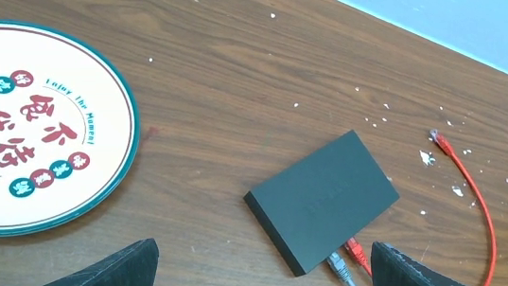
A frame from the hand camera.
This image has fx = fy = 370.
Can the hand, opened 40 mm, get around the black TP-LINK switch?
no
